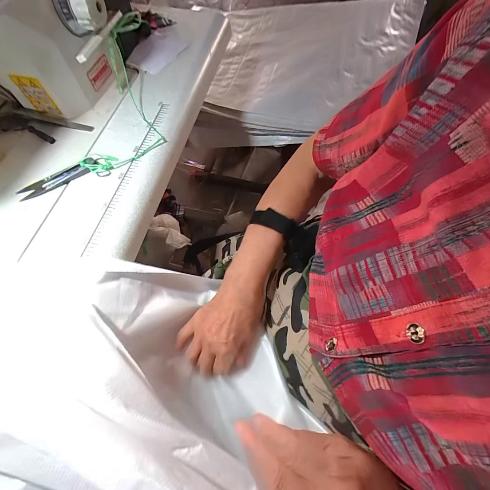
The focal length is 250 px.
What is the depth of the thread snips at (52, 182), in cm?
32.0
